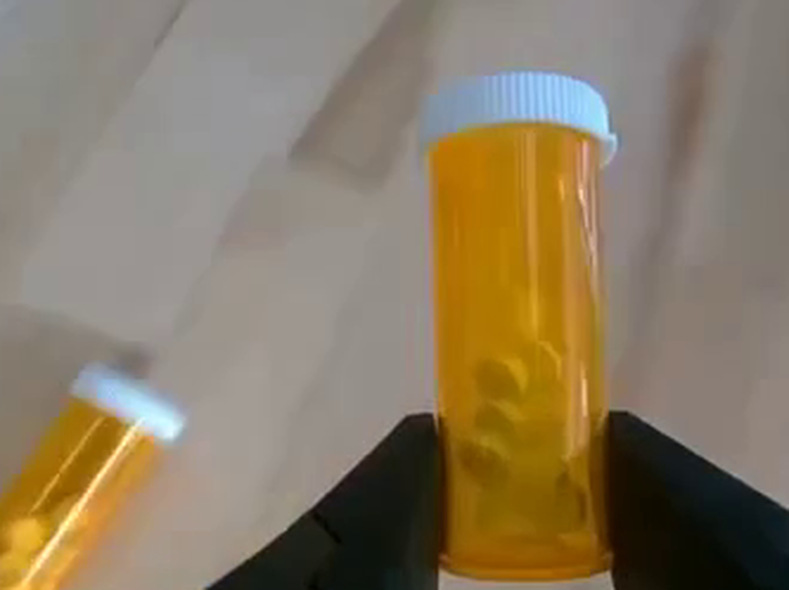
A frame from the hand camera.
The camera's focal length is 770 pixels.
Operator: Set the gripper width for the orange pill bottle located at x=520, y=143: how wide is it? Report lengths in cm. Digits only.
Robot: 2.2
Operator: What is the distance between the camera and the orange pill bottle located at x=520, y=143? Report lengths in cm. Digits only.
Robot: 10.1
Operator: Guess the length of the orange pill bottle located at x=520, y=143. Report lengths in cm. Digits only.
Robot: 6.5
